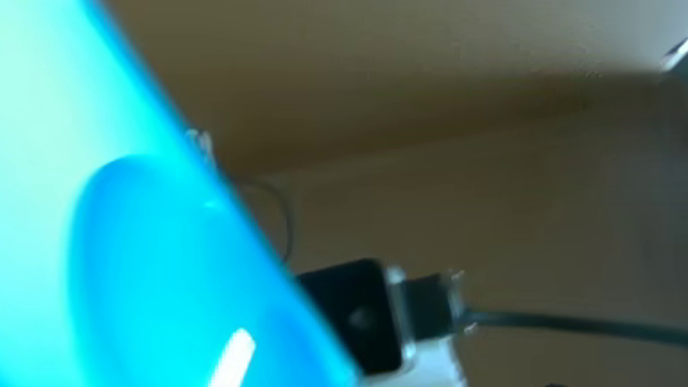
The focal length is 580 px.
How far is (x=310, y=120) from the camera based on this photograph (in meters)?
0.825

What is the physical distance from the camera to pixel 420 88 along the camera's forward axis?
0.805 metres

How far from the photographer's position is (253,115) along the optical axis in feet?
2.515

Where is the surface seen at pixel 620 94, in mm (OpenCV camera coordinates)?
(431, -157, 988)

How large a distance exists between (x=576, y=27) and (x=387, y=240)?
40.5 centimetres

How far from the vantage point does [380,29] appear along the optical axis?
642mm

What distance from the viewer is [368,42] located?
66.0 centimetres

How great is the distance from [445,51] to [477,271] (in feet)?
1.206

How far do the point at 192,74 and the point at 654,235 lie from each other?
2.353 ft

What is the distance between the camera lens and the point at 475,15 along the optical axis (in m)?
0.660

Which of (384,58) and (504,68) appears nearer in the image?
(384,58)

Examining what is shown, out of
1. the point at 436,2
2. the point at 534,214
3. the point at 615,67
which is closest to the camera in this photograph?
the point at 436,2

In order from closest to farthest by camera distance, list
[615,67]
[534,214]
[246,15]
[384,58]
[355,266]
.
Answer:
[355,266], [246,15], [384,58], [615,67], [534,214]

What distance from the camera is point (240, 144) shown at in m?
0.848

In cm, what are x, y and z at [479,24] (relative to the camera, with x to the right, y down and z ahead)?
(14.8, -18.9, 67.9)

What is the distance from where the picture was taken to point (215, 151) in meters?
0.849

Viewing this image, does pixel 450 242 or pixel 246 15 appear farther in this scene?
pixel 450 242

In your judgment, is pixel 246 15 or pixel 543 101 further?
pixel 543 101

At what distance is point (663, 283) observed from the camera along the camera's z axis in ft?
2.994

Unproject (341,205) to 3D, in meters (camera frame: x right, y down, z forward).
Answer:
(-0.008, 0.019, 0.978)

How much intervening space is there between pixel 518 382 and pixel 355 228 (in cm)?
33.3

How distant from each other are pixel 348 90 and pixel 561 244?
1.384 feet

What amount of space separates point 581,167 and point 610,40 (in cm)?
22.7
